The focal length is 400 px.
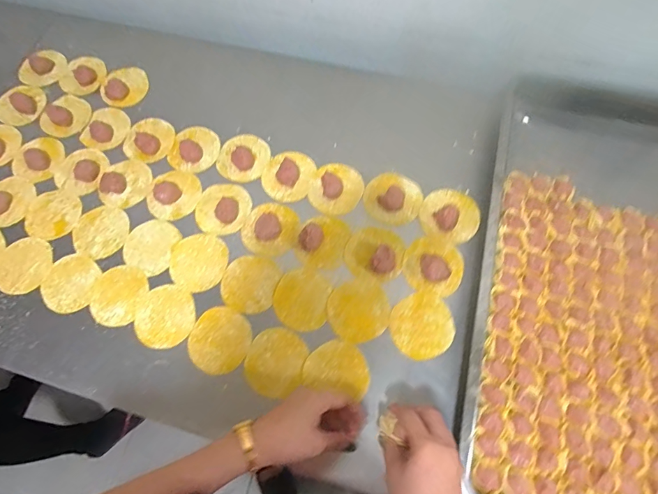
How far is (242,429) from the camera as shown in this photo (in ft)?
1.323

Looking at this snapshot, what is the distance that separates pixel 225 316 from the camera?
0.537 m

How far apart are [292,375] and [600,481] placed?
0.353 meters

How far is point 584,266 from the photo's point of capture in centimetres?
51.7

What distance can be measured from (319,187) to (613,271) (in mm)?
401

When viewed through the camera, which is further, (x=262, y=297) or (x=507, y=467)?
(x=262, y=297)

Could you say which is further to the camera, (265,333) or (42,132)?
(42,132)

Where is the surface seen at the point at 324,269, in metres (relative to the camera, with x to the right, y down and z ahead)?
(-0.007, 0.031, 0.554)

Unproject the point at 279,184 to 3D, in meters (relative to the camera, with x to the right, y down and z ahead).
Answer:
(-0.075, -0.094, 0.601)

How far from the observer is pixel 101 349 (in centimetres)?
52.7

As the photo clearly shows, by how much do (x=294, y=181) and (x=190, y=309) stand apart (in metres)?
0.234

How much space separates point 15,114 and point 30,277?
0.298 metres

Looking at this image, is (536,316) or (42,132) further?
(42,132)

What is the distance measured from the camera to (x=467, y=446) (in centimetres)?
43.1

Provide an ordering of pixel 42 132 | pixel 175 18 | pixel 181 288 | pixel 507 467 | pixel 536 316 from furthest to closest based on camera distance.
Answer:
pixel 175 18 → pixel 42 132 → pixel 181 288 → pixel 536 316 → pixel 507 467

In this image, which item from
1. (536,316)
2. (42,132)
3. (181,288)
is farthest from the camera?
(42,132)

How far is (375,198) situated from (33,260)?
507mm

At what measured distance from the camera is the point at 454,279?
1.793 ft

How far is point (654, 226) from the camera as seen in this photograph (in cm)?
53.2

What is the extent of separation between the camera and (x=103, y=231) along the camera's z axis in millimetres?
587

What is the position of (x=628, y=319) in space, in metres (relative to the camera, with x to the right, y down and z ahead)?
(0.361, 0.087, 0.491)

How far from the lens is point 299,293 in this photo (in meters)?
0.546

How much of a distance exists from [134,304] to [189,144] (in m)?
0.257
